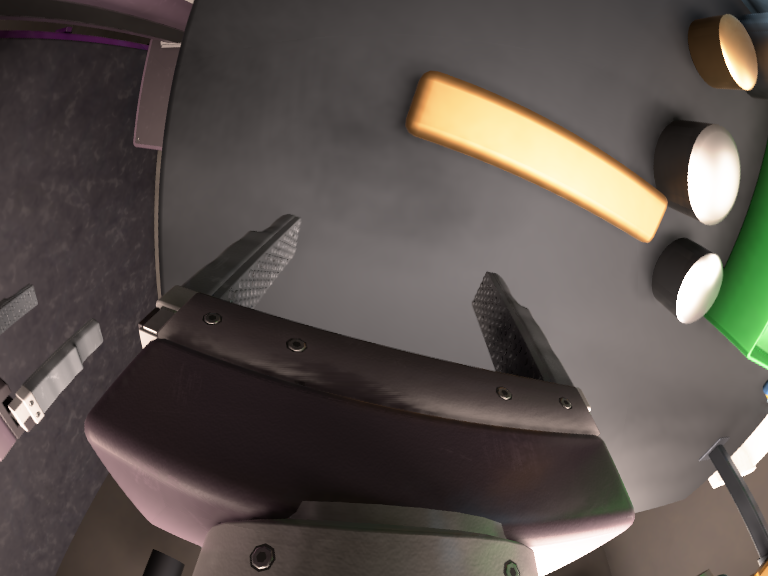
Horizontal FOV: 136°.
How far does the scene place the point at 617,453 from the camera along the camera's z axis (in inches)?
16.18

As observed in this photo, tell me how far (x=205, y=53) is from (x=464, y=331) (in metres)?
0.341

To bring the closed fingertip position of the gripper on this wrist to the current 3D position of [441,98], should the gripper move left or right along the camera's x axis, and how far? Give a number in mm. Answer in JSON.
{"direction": "right", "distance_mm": 33}

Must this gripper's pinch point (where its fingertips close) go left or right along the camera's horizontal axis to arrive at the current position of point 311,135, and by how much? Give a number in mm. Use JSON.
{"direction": "left", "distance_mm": 59}

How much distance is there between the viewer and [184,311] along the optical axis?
0.065m

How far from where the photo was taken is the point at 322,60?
195 millimetres

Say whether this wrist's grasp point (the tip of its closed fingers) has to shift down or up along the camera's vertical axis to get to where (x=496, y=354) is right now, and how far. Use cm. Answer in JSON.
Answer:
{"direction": "down", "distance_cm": 4.6}

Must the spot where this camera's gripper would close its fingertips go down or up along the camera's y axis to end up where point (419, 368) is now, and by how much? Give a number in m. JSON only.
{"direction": "down", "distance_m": 0.034}

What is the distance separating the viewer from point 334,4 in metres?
0.173

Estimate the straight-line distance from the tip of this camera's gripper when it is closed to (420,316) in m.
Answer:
0.118

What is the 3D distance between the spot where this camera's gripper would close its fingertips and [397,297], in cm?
10.2

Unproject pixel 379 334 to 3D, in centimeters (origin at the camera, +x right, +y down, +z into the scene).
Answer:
(-0.4, 4.4, 30.3)

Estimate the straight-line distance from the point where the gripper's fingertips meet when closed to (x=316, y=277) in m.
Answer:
0.113

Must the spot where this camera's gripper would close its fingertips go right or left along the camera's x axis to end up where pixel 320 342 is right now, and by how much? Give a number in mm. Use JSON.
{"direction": "left", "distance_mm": 18}

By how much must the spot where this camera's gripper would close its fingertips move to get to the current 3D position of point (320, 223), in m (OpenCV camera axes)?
(-0.055, -0.037, 0.071)

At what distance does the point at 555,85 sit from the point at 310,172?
0.207 meters

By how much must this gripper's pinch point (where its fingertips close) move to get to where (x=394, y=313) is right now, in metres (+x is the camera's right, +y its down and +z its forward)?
(0.006, 0.038, 0.107)

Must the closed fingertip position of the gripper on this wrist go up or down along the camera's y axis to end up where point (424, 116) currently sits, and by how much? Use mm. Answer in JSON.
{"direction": "up", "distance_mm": 96}

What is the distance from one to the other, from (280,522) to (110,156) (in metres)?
1.157

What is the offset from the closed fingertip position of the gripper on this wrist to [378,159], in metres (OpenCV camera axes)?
(-0.008, -0.082, 0.045)
